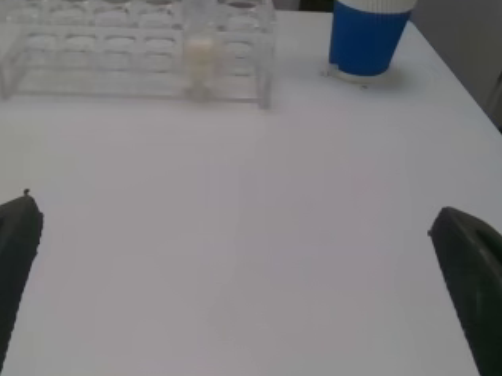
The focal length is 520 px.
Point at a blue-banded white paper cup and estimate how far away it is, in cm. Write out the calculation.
Position in the image: (375, 7)
Endpoints: (334, 19), (404, 25)
Apparent span = sqrt((404 - 334)**2 + (25 - 19)**2) = 70 px
Actual span ~ 6.1 cm
Distance = focal length * actual span / apparent span = 520 * 6.1 / 70 = 45.3 cm
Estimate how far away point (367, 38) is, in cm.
46.5
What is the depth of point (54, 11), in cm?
44.0
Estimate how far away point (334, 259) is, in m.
0.32
